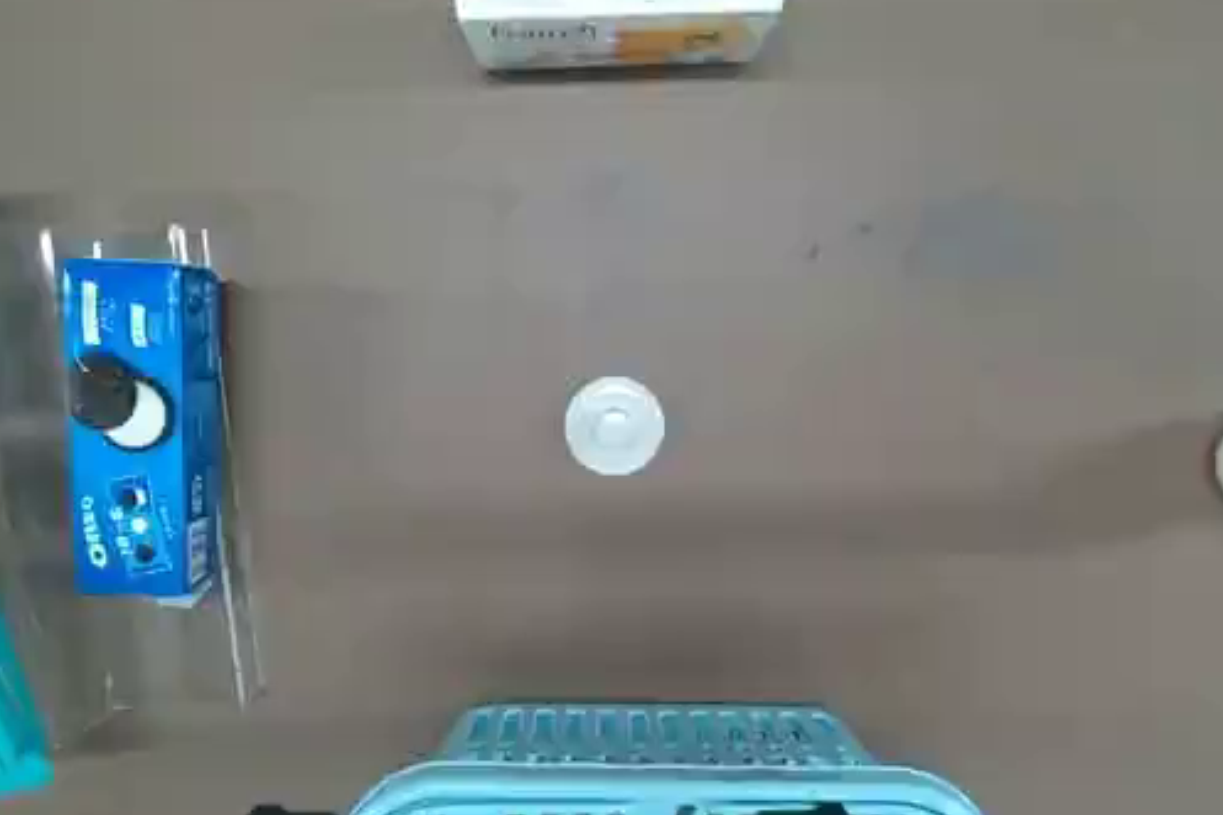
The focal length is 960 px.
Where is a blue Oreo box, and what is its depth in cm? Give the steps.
Location: (143, 318)
Edge pixels: (140, 261), (146, 593)
Span in the image = √((146 − 140)² + (593 − 261)²) = 332 px
True span ≈ 17.2 cm
Distance from the camera = focal length × true span ÷ span in the image = 960 × 17.2 ÷ 332 = 49.7 cm
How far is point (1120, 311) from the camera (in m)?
0.569
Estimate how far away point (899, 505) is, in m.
0.591
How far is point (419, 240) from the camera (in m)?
0.555
